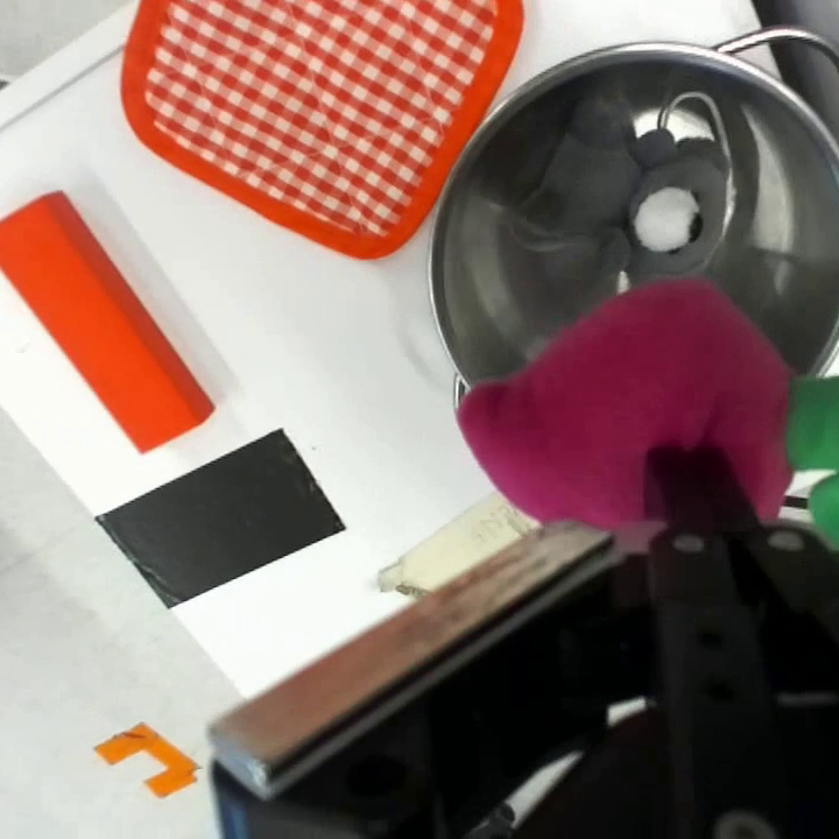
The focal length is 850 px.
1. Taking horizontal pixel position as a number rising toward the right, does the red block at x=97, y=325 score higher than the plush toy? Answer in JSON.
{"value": "no"}
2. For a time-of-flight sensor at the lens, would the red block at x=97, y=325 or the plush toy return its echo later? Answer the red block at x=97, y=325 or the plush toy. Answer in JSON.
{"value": "the red block"}
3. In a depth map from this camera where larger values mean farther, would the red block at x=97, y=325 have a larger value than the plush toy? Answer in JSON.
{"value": "yes"}
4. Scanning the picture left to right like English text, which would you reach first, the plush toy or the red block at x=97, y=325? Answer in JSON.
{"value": "the red block"}
